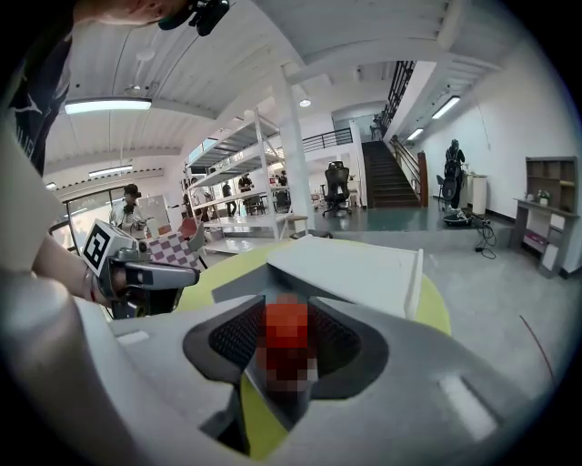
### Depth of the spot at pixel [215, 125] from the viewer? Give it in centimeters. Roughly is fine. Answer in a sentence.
Measured from the camera, the spot at pixel [215, 125] is 226 centimeters away.

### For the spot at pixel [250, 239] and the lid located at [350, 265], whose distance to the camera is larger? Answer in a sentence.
Out of the spot at pixel [250, 239] and the lid located at [350, 265], the one further from the camera is the spot at pixel [250, 239].

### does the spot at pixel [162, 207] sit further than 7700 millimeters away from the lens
No

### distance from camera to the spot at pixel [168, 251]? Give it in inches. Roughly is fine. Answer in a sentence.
From the viewpoint of this photo, the spot at pixel [168, 251] is 41 inches away.

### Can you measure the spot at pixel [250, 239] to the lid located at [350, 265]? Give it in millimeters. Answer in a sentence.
The segment joining the spot at pixel [250, 239] and the lid located at [350, 265] has a length of 2674 millimeters.

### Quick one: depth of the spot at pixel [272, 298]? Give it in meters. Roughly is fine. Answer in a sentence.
Relative to the camera, the spot at pixel [272, 298] sits at a depth of 0.25 meters.

